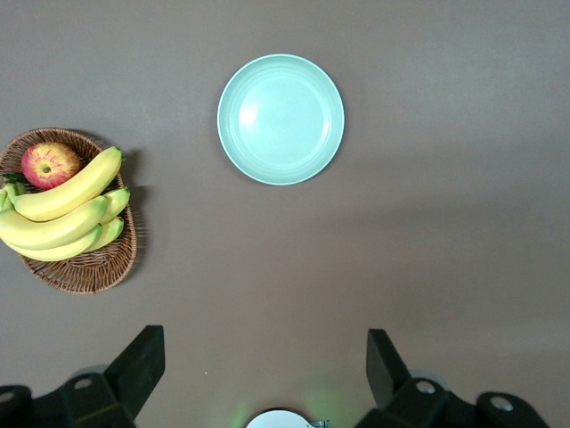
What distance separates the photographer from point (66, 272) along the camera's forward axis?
1.948 ft

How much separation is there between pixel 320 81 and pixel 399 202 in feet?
0.801

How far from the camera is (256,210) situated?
1.963 feet

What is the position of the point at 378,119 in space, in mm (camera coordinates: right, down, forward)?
(150, -163, 568)

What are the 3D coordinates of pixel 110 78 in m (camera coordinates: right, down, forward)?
(-0.280, -0.221, 0.541)

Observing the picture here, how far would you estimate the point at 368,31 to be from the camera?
537 mm

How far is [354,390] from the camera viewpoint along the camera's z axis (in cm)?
69.1

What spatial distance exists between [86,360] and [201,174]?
0.432 metres

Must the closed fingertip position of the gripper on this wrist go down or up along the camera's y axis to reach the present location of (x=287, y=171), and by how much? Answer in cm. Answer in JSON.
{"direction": "up", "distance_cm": 13.9}

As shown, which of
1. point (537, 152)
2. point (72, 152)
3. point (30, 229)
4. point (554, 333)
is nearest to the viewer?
point (30, 229)

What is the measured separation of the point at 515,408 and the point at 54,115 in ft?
2.197

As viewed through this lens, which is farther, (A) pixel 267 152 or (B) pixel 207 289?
(B) pixel 207 289

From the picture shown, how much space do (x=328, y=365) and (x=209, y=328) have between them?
242 mm

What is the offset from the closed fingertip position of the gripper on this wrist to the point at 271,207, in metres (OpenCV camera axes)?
(-0.018, -0.080, 0.433)

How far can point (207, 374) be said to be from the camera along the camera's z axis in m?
0.674

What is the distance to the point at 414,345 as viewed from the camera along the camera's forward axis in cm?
66.8

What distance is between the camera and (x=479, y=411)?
0.317ft

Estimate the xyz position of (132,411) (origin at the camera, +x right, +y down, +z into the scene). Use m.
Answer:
(-0.057, 0.070, 0.125)

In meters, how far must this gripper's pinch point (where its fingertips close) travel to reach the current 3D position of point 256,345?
0.531

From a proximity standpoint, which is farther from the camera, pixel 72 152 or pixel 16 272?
pixel 16 272

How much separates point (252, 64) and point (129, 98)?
0.206 m

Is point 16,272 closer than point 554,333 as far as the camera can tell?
Yes

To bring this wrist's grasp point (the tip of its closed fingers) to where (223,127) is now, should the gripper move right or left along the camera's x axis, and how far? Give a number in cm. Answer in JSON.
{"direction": "left", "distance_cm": 9.2}

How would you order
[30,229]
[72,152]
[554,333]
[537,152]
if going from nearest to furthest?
[30,229] < [72,152] < [537,152] < [554,333]

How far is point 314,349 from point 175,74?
548 millimetres

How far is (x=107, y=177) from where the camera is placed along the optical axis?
0.512 metres

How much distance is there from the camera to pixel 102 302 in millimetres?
631
